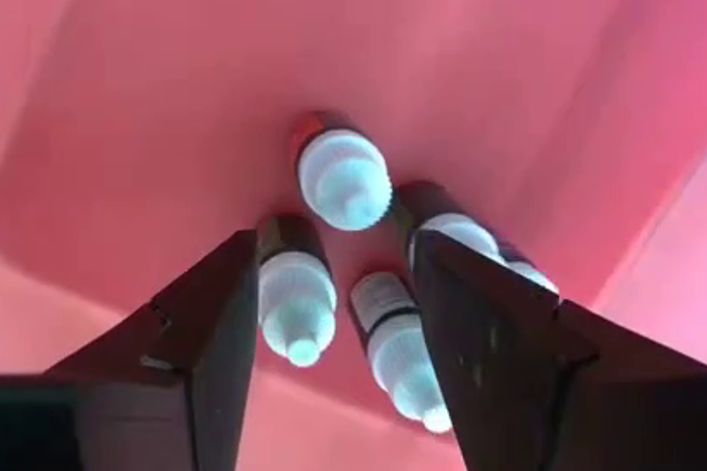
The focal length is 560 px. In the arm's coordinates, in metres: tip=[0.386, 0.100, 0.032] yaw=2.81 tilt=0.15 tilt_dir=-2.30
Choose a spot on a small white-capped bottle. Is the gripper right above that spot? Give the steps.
Small white-capped bottle: pixel (384, 305)
Where the gripper would land: (327, 207)
Gap right in the picture ≈ 0.012 m
Gap up in the picture ≈ -0.020 m
Picture right, in the arm's axes = (cos(yaw), sin(yaw)) = (cos(2.81), sin(2.81)) = (-0.946, 0.326)
Picture up, in the arm's axes = (-sin(yaw), cos(yaw)) = (-0.326, -0.946)
Move = gap right × picture right + gap up × picture up = 0.012 × (-0.946, 0.326) + (-0.020) × (-0.326, -0.946) = (-0.005, 0.023) m
Target = tip + move = (0.386, 0.100) + (-0.005, 0.023) = (0.381, 0.123) m
Distance to move = √((-0.005)² + 0.023²) = 0.024 m
Lined up (within 0.02 m)? 0.024 ≥ 0.02, so no
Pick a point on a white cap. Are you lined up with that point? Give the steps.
White cap: pixel (344, 184)
Where the gripper would land: (327, 207)
Gap right in the picture ≈ -0.002 m
Gap up in the picture ≈ 0.017 m
Picture right, in the arm's axes = (cos(yaw), sin(yaw)) = (cos(2.81), sin(2.81)) = (-0.946, 0.326)
Picture up, in the arm's axes = (-sin(yaw), cos(yaw)) = (-0.326, -0.946)
Move = gap right × picture right + gap up × picture up = -0.002 × (-0.946, 0.326) + 0.017 × (-0.326, -0.946) = (-0.004, -0.017) m
Target = tip + move = (0.386, 0.100) + (-0.004, -0.017) = (0.382, 0.083) m
Distance to move = √((-0.004)² + (-0.017)²) = 0.017 m
Lined up (within 0.02 m)? 0.017 < 0.02, so yes
